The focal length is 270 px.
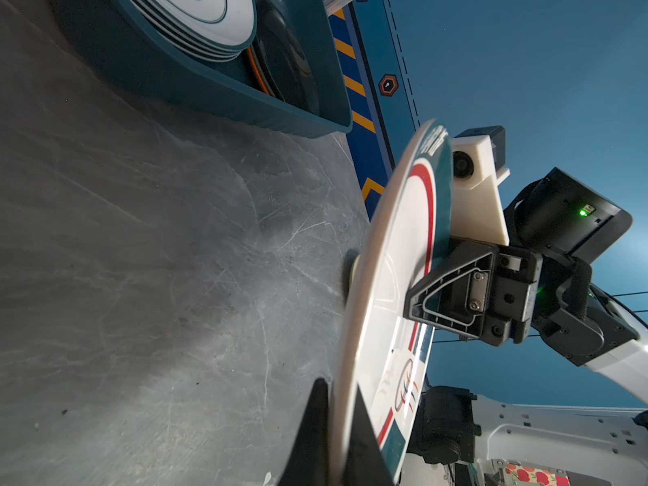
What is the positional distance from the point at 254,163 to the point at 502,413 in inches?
18.07

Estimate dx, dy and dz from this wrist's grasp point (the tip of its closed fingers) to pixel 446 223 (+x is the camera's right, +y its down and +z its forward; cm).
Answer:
(8.4, -6.2, 9.5)

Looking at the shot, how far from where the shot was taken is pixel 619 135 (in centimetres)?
48.1

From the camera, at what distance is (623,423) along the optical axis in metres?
0.34

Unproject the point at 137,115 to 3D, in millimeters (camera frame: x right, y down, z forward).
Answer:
(-140, -90, 209)

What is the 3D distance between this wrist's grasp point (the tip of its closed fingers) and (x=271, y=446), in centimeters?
21.2

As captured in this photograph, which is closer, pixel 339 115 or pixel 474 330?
pixel 474 330

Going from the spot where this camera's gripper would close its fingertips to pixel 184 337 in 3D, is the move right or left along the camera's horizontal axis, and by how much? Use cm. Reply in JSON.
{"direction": "left", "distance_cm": 10.6}

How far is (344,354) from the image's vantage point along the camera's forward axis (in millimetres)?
67

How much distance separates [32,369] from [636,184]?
0.83 metres

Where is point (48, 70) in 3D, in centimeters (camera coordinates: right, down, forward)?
(-16.4, -9.7, 16.8)

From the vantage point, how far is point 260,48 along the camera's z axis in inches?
12.60

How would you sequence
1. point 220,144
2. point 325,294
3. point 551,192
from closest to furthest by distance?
point 551,192 < point 220,144 < point 325,294

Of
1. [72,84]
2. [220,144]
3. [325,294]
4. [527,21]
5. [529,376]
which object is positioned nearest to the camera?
[72,84]

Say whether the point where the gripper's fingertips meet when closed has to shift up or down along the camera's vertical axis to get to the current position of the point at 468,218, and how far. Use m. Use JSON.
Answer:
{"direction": "up", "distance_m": 0.068}

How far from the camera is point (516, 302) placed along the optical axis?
0.628 feet

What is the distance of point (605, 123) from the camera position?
1.590 ft

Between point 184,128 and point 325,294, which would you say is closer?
point 184,128

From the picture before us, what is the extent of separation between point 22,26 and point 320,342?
351mm

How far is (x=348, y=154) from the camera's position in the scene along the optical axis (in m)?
0.59

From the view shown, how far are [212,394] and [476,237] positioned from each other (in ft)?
0.79

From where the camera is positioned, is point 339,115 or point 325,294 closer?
point 325,294

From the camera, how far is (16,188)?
0.483 feet

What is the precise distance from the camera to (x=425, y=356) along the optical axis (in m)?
0.23

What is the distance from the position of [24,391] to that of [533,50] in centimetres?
77.6

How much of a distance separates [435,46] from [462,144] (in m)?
0.52

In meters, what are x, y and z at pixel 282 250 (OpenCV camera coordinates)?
(-0.049, 0.008, 0.328)
